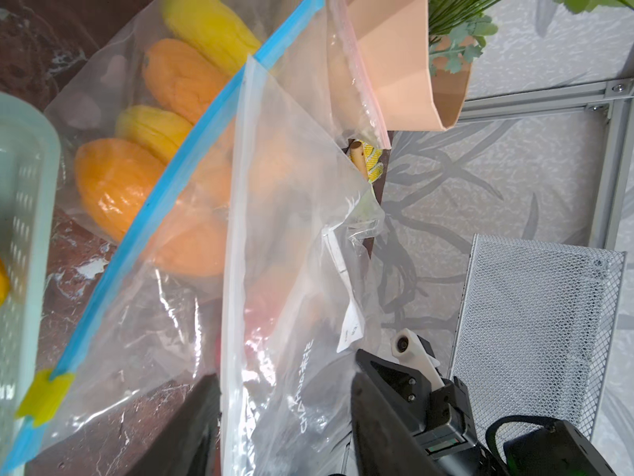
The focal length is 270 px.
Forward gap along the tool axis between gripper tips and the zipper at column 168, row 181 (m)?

0.05

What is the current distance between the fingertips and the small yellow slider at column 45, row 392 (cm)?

8

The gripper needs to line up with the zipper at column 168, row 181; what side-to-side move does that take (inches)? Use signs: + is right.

-2

